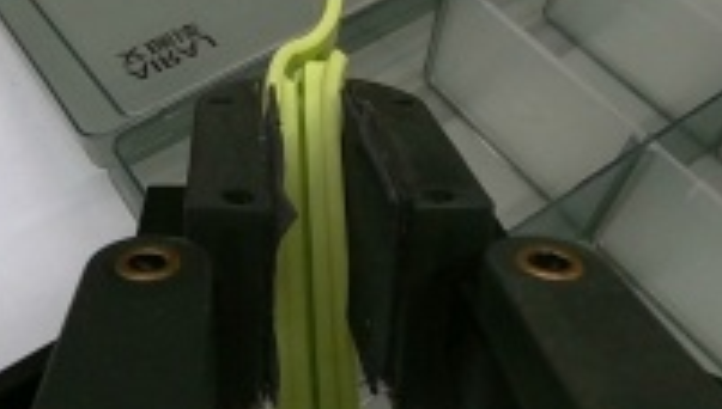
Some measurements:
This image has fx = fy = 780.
Of the point at (580,95) and the thin yellow-green strip seen at (310,238), the one in front from the camera's view is the thin yellow-green strip seen at (310,238).
The distance from the camera to the point at (515,392) is 0.073 meters.
Measured point to point, the thin yellow-green strip seen at (310,238) and the point at (167,1) are 0.159 meters apart.
The camera is separated from the point at (264,95) by 0.102 meters.
The camera's distance to the point at (167,1) comes out to 0.231 meters.
